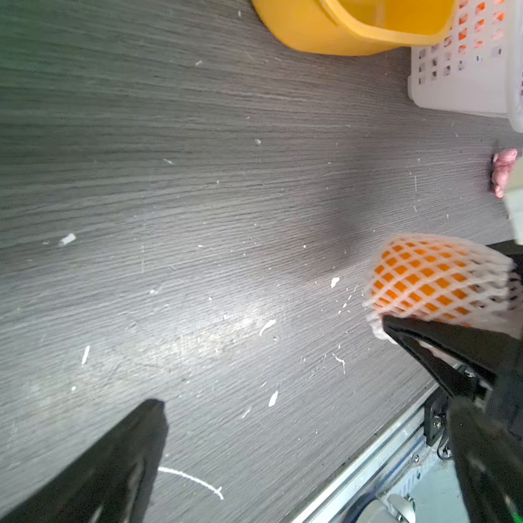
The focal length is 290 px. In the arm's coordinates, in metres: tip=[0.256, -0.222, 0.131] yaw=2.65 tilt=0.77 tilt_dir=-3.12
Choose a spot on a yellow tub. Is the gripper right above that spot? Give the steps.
Yellow tub: pixel (351, 28)
Going straight down, the gripper lands at: (181, 322)
Error right in the image ~ 0.070 m
Error up in the image ~ 0.152 m
Image right, in the arm's axes = (cos(yaw), sin(yaw)) = (cos(2.65), sin(2.65)) = (-0.882, 0.472)
Image up, in the arm's axes = (-sin(yaw), cos(yaw)) = (-0.472, -0.882)
Move = error right * image right + error up * image up = 0.070 * (-0.882, 0.472) + 0.152 * (-0.472, -0.882) = (-0.133, -0.101) m
New position = tip + move = (0.256, -0.222) + (-0.133, -0.101) = (0.123, -0.323) m
Length of the move = sqrt((-0.133)**2 + (-0.101)**2) = 0.167 m
Lined up (within 0.02 m)? 0.167 >= 0.02, so no
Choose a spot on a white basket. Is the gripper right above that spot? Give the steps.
White basket: pixel (511, 60)
Going straight down, the gripper lands at: (181, 322)
Error right in the image ~ 0.189 m
Error up in the image ~ 0.159 m
Image right, in the arm's axes = (cos(yaw), sin(yaw)) = (cos(2.65), sin(2.65)) = (-0.882, 0.472)
Image up, in the arm's axes = (-sin(yaw), cos(yaw)) = (-0.472, -0.882)
Move = error right * image right + error up * image up = 0.189 * (-0.882, 0.472) + 0.159 * (-0.472, -0.882) = (-0.242, -0.051) m
New position = tip + move = (0.256, -0.222) + (-0.242, -0.051) = (0.014, -0.273) m
Length of the move = sqrt((-0.242)**2 + (-0.051)**2) = 0.247 m
Lined up (within 0.02 m)? 0.247 >= 0.02, so no
